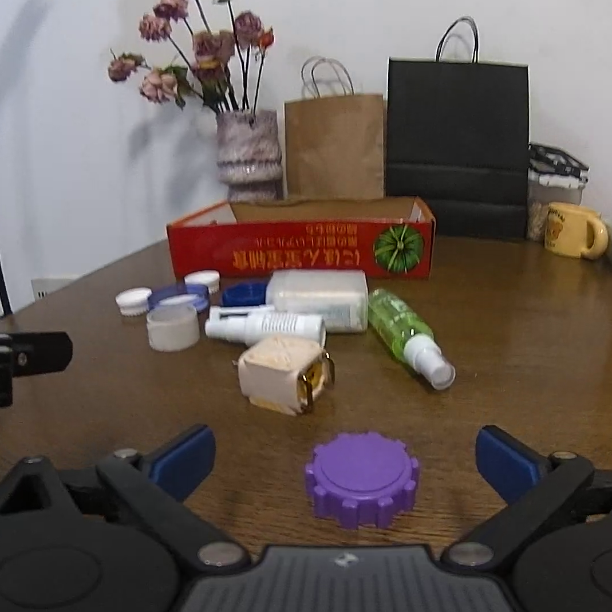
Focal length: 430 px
### Should a gripper that must stay clear of the purple cap at column 360, row 478 avoid moving right from the brown worktop at column 547, row 372, as seen by the camera?
No.

### If the image were flipped vertically, which would be further left, the purple cap at column 360, row 478 or the brown worktop at column 547, row 372?
The purple cap.

### Would the purple cap at column 360, row 478 need a longer hook than the brown worktop at column 547, row 372 to pull it in to the camera?
No.

### If you slide a sheet of paper down over the printed photo from its top edge, which of the purple cap at column 360, row 478 or the brown worktop at column 547, row 372 gets hidden first?
The brown worktop.

